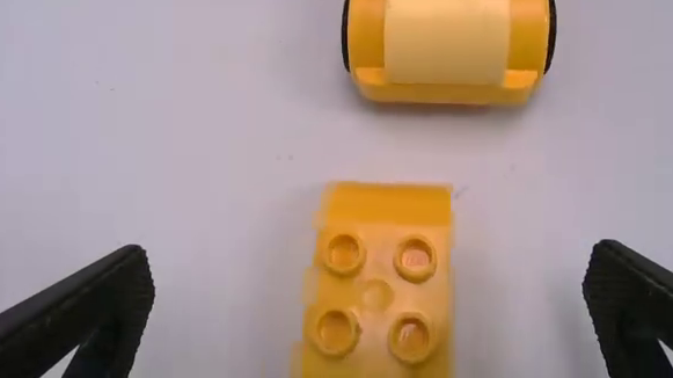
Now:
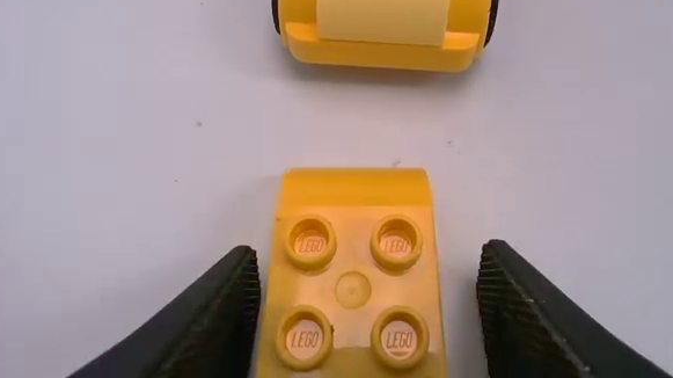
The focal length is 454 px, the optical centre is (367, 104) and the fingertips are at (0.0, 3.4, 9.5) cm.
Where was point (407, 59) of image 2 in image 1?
[468, 96]
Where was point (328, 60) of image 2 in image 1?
[394, 99]
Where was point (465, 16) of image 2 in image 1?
[523, 54]
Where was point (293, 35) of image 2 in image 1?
[363, 78]
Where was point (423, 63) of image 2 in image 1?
[484, 98]
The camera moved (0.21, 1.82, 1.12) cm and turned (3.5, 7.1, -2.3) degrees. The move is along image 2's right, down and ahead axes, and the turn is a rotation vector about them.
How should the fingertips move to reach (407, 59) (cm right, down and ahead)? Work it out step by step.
Match in image 1: (468, 96)
Lens distortion: small
With the camera's turn undone = (468, 96) rotated by (-3.5, -7.1, 2.3) degrees = (410, 127)
Parallax in y = 127 - 59 = 68 px
Pixels from centre = 127 - 104 = 23 px
Depth = (focal length * move down - pixels from centre * move ahead) / parallax = (454 * 1.82 - 23 * 1.12) / 68 = (826.28 - 25.76) / 68 = 800.52 / 68 = 11.8 cm
Right of the camera = (x - centre x) * depth / focal length = (407 - 367) * 11.8 / 454 = 1.0 cm
Down from the camera = (y - centre y) * depth / focal length = (59 - 104) * 11.8 / 454 = -1.2 cm
Offset = (right, down, depth) - fingertips = (1.0, -1.2, 11.8) - (0.0, 3.4, 9.5) = (1.0, -4.6, 2.3) cm
Between the fingers? no
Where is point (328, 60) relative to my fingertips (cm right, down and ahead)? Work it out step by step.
Match in image 1: (394, 99)
Lens distortion: small
With the camera's turn undone = (394, 99) rotated by (-3.5, -7.1, 2.3) degrees = (337, 127)
Parallax in y = 127 - 60 = 67 px
Pixels from centre = 127 - 104 = 23 px
Depth = (focal length * move down - pixels from centre * move ahead) / parallax = (454 * 1.82 - 23 * 1.12) / 67 = (826.28 - 25.76) / 67 = 800.52 / 67 = 11.9 cm
Right of the camera = (x - centre x) * depth / focal length = (328 - 367) * 11.9 / 454 = -1.0 cm
Down from the camera = (y - centre y) * depth / focal length = (60 - 104) * 11.9 / 454 = -1.2 cm
Offset = (right, down, depth) - fingertips = (-1.0, -1.2, 11.9) - (0.0, 3.4, 9.5) = (-1.0, -4.6, 2.4) cm
Between the fingers? no
